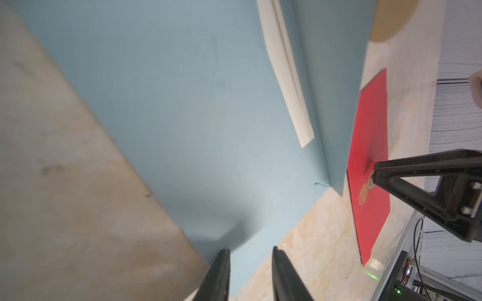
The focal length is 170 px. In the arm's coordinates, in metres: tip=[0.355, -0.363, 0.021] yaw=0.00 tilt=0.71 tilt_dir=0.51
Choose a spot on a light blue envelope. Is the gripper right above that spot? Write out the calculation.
Light blue envelope: pixel (195, 117)
Spot straight below the gripper: (241, 250)
Gap right in the image ≈ -0.025 m
Gap up in the image ≈ 0.070 m
Image right, in the arm's axes = (cos(yaw), sin(yaw)) = (cos(0.00), sin(0.00)) = (1.000, 0.000)
Image up, in the arm's axes = (-sin(yaw), cos(yaw)) = (0.000, 1.000)
Move = gap right * image right + gap up * image up = -0.025 * (1.000, 0.000) + 0.070 * (0.000, 1.000) = (-0.025, 0.070) m
New position = tip + move = (0.355, -0.363) + (-0.025, 0.070) = (0.330, -0.293) m
Length of the move = sqrt((-0.025)^2 + 0.070^2) = 0.074 m
Lined up (within 0.02 m)? 0.074 >= 0.02, so no
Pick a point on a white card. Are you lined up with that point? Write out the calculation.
White card: pixel (284, 65)
Spot straight below the gripper: (241, 250)
Gap right in the image ≈ 0.024 m
Gap up in the image ≈ 0.098 m
Image right, in the arm's axes = (cos(yaw), sin(yaw)) = (cos(0.00), sin(0.00)) = (1.000, 0.000)
Image up, in the arm's axes = (-sin(yaw), cos(yaw)) = (0.000, 1.000)
Move = gap right * image right + gap up * image up = 0.024 * (1.000, 0.000) + 0.098 * (0.000, 1.000) = (0.024, 0.098) m
New position = tip + move = (0.355, -0.363) + (0.024, 0.098) = (0.379, -0.265) m
Length of the move = sqrt(0.024^2 + 0.098^2) = 0.101 m
Lined up (within 0.02 m)? 0.101 >= 0.02, so no
